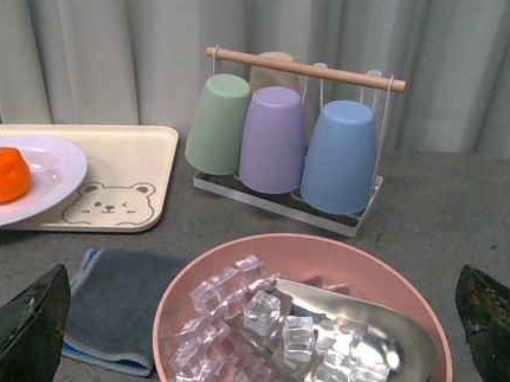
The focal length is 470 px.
The metal spoon right of the gripper?
yes
In the approach direction, what's the distance between the fingertips and the metal spoon, in inches? Just the number.
5.5
In the wrist cam, what up/down offset separates the end effector's pointing axis from the metal spoon, in inches? Just the number. Positive means down.
7.2
